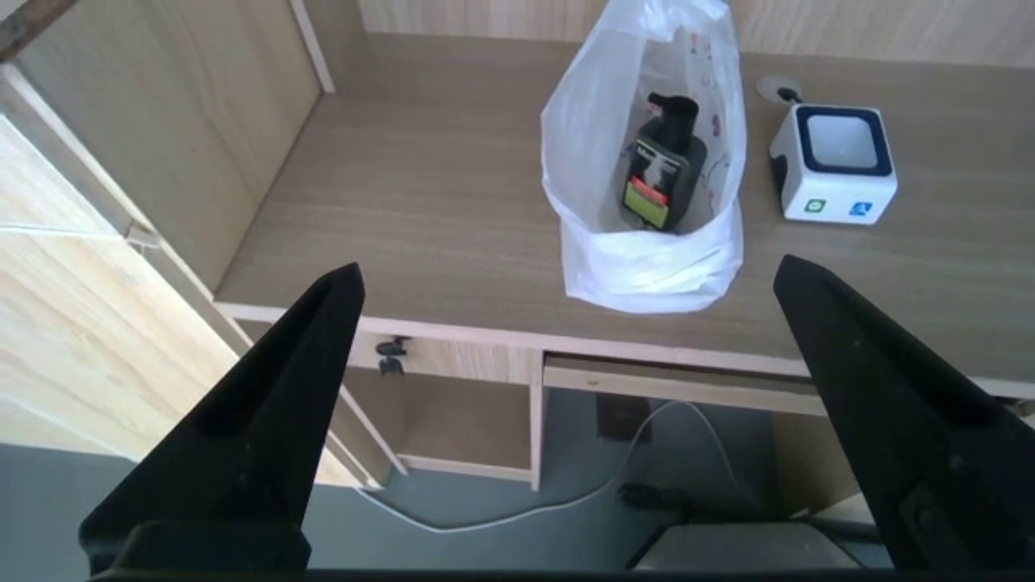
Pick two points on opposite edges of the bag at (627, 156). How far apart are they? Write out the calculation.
True span ≈ 16.7 cm
Edge pixels: (542, 156), (744, 156)
Apparent span = 744 − 542 = 202 px
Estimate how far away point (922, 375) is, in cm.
8.9
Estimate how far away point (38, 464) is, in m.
1.182
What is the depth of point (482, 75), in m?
0.691
